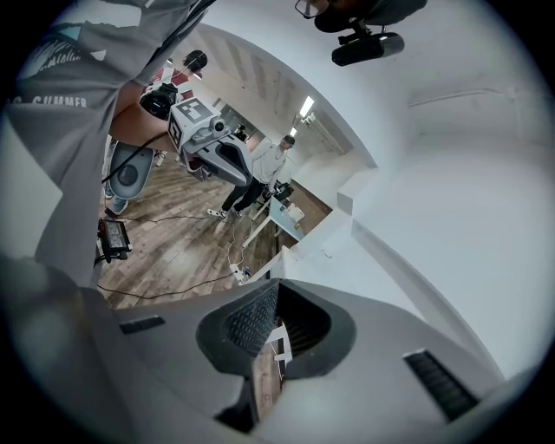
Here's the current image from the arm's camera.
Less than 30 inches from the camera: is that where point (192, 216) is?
no

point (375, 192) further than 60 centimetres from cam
yes

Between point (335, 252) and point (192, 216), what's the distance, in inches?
~77.2 inches

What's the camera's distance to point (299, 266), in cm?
~108.7 centimetres

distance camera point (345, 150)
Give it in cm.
~284.2 centimetres

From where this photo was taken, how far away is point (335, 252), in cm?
~146.5 centimetres

